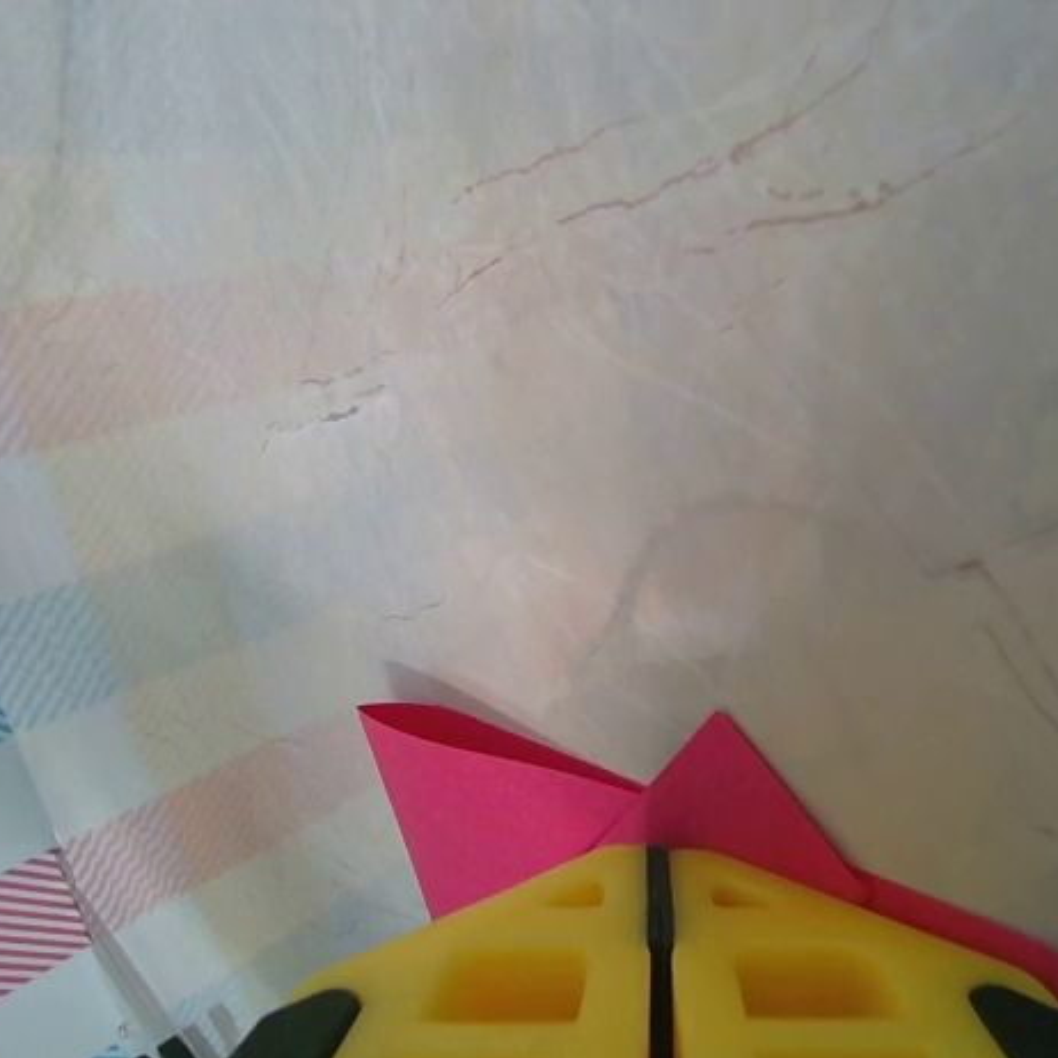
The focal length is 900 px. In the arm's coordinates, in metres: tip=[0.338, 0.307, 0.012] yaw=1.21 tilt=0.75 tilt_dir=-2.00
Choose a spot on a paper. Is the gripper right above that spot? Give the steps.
Paper: at (493, 807)
Spot straight below the gripper: (674, 883)
Gap right in the picture ~ -0.027 m
Gap up in the picture ~ -0.004 m
Picture right, in the arm's axes = (cos(yaw), sin(yaw)) = (cos(1.21), sin(1.21)) = (0.353, 0.936)
Picture up, in the arm's axes = (-sin(yaw), cos(yaw)) = (-0.936, 0.353)
Move = gap right * picture right + gap up * picture up = -0.027 * (0.353, 0.936) + (-0.004) * (-0.936, 0.353) = (-0.006, -0.027) m
Goal = tip + move = (0.338, 0.307) + (-0.006, -0.027) = (0.332, 0.280) m
Length of the move = sqrt((-0.006)**2 + (-0.027)**2) = 0.028 m
Lined up (within 0.02 m)? 0.028 >= 0.02, so no
